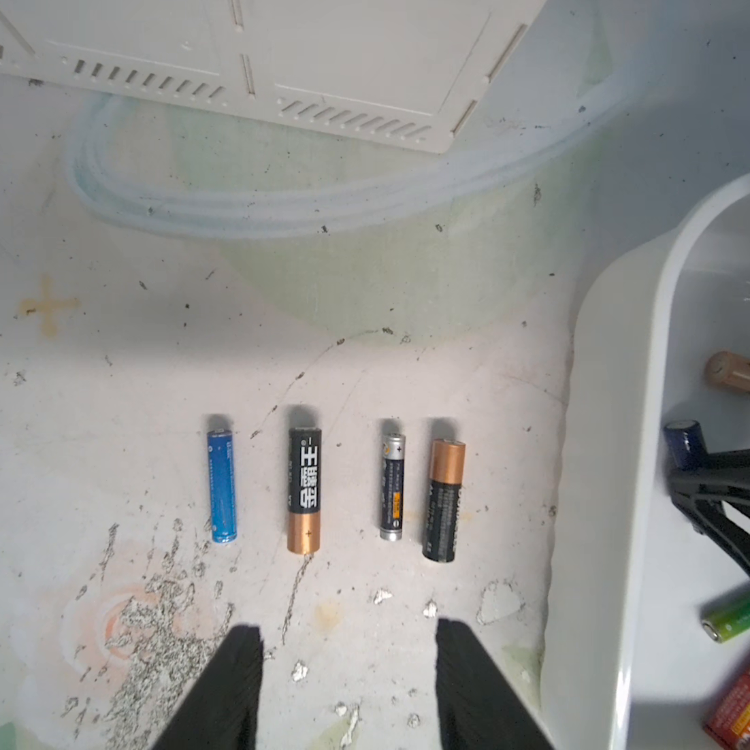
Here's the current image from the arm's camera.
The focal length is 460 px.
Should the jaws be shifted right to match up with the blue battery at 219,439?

no

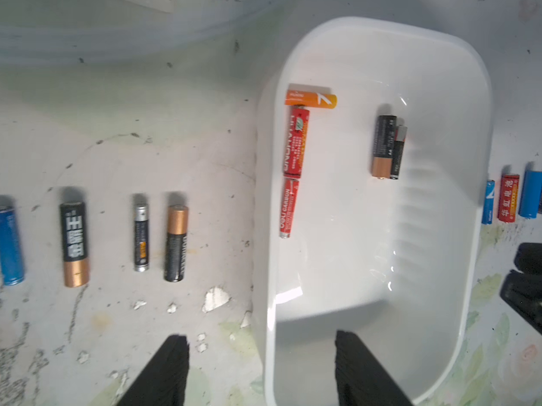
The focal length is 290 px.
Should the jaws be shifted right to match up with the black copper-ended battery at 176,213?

no

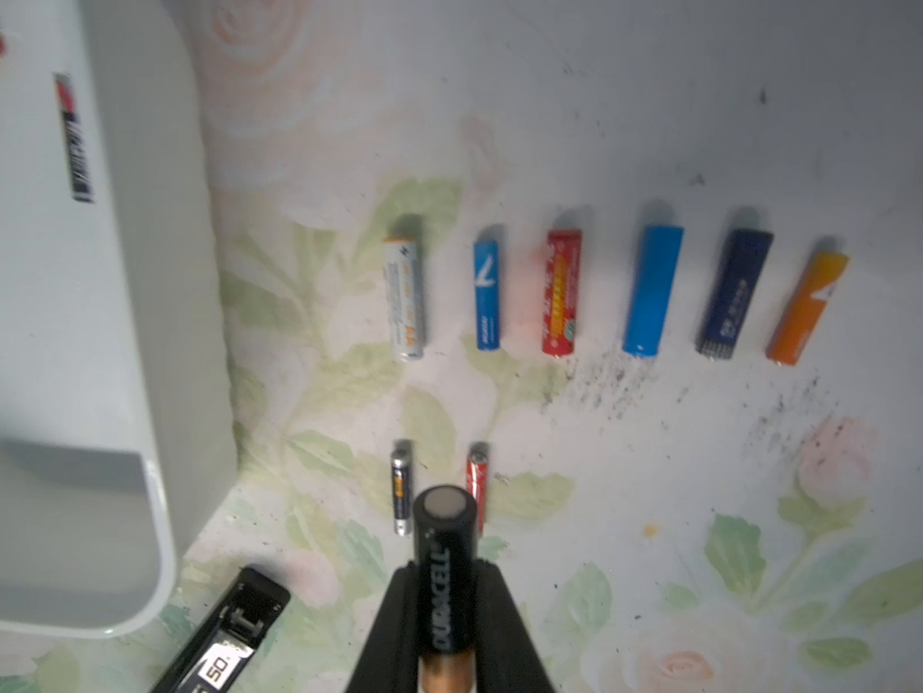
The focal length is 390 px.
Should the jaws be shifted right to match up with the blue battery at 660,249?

yes

